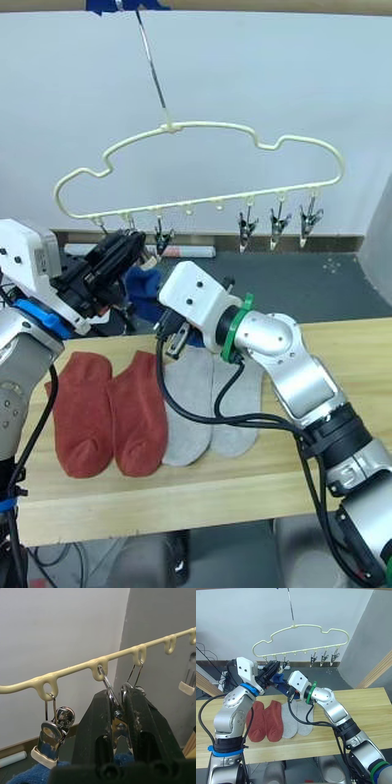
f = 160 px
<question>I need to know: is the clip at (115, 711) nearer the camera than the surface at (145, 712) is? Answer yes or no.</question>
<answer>no</answer>
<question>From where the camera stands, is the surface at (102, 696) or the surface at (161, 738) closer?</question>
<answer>surface at (161, 738)</answer>
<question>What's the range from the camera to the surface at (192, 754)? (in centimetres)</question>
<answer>35</answer>
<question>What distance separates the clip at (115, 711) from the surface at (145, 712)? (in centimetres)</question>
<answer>3</answer>
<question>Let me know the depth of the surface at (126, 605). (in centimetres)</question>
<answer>75</answer>
